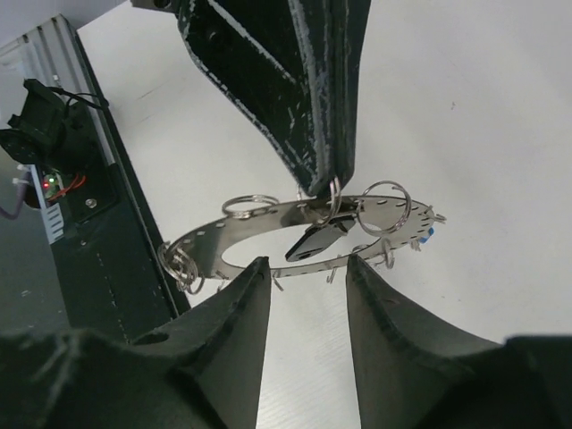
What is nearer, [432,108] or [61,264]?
[432,108]

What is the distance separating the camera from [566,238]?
395 mm

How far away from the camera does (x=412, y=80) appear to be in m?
0.501

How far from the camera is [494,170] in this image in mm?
437

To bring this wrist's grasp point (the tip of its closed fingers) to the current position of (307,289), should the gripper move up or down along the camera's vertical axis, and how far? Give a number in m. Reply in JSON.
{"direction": "down", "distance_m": 0.068}

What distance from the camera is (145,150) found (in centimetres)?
57.0

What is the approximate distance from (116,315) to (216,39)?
0.444 metres

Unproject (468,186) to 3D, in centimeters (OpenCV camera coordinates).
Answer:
(21.5, -3.3, 43.9)

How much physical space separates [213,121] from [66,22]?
380mm

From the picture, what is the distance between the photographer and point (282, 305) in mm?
450

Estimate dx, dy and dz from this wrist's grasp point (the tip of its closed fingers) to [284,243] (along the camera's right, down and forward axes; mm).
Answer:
(-10, 16, 323)

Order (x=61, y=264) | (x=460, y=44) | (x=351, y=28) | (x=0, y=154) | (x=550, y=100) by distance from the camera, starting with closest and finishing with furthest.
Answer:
1. (x=351, y=28)
2. (x=550, y=100)
3. (x=460, y=44)
4. (x=61, y=264)
5. (x=0, y=154)

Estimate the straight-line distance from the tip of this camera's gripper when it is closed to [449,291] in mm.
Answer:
317

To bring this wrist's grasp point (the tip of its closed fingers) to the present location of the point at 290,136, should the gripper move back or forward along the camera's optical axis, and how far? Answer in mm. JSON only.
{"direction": "back", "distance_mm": 18}

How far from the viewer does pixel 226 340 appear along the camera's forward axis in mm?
75

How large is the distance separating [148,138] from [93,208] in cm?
12.5

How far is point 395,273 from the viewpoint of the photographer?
1.405 ft

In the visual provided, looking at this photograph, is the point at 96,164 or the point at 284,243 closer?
the point at 284,243

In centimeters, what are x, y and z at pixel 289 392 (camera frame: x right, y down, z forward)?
(0.4, 19.4, 41.8)

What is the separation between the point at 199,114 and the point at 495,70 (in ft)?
1.329

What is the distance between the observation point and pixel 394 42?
52.7 centimetres

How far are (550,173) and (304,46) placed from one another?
1.401 ft

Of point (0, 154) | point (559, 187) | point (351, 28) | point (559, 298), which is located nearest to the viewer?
point (351, 28)

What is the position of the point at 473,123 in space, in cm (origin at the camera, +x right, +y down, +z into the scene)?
(23.2, -11.2, 46.2)

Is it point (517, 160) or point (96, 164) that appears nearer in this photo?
point (517, 160)

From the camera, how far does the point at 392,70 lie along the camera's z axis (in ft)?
1.684

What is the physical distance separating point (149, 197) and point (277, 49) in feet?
1.498
